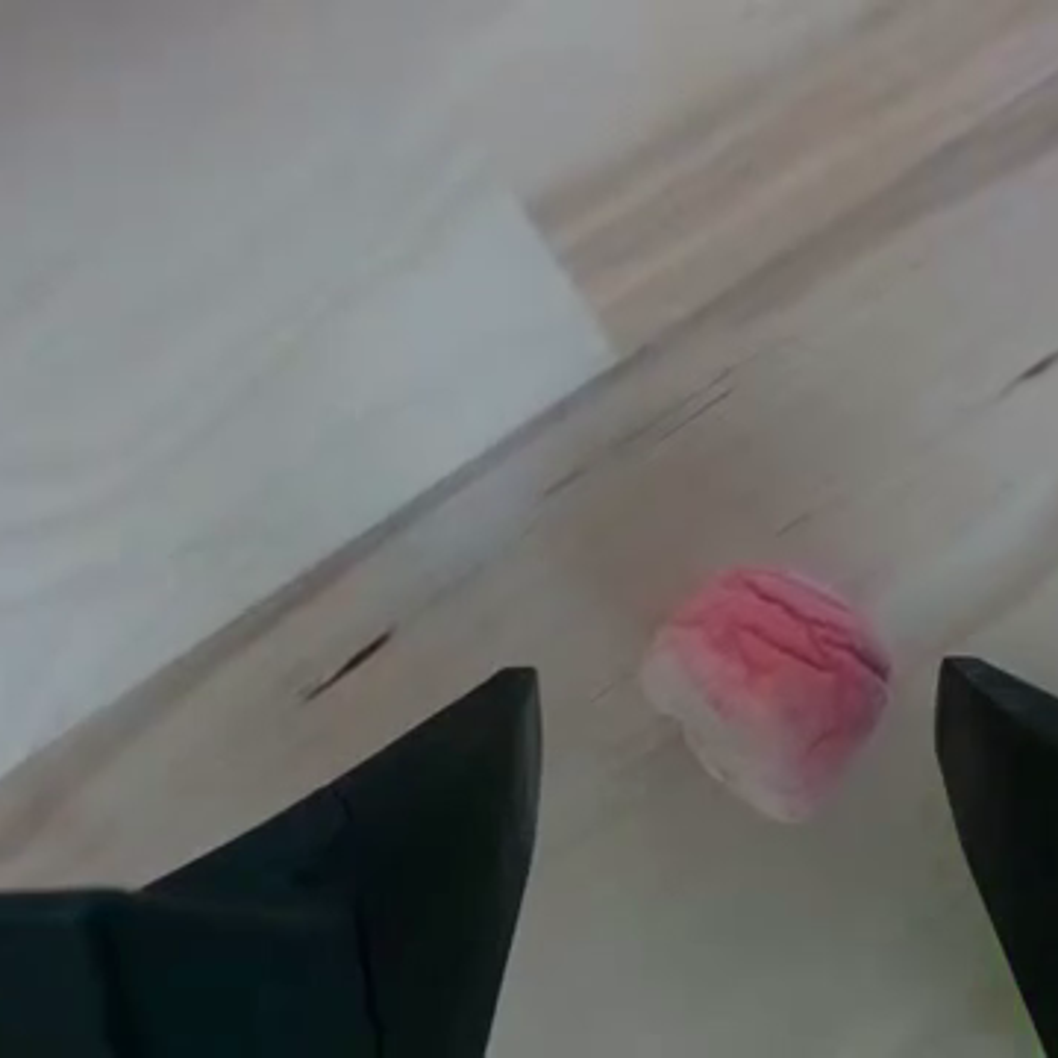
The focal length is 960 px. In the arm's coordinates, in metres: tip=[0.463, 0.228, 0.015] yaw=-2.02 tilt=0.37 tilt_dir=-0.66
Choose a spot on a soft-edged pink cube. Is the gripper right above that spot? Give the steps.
Soft-edged pink cube: pixel (765, 671)
Going straight down, the gripper lands at: (734, 703)
Gap right in the picture ≈ 0.003 m
Gap up in the picture ≈ 0.004 m
Picture right, in the arm's axes = (cos(yaw), sin(yaw)) = (cos(-2.02), sin(-2.02)) = (-0.434, -0.901)
Picture up, in the arm's axes = (-sin(yaw), cos(yaw)) = (0.901, -0.434)
Move = gap right × picture right + gap up × picture up = 0.003 × (-0.434, -0.901) + 0.004 × (0.901, -0.434) = (0.002, -0.004) m
New position = tip + move = (0.463, 0.228) + (0.002, -0.004) = (0.465, 0.224) m
Distance to move = √(0.002² + (-0.004)²) = 0.004 m
Lined up (within 0.02 m)? 0.004 < 0.02, so yes
